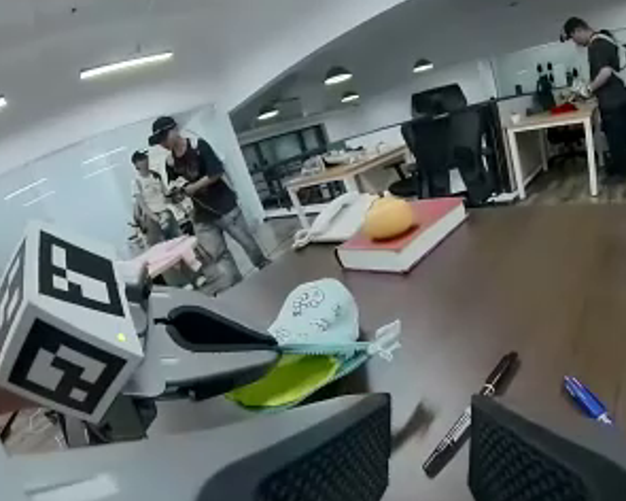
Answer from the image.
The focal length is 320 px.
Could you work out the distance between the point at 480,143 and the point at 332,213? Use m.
Around 1.453 m
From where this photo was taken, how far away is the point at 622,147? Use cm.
Around 197.2 cm
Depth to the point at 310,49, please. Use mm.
Around 3522 mm
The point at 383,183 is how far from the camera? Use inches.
Around 125.2 in
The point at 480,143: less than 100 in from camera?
Yes
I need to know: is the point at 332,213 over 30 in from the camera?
Yes
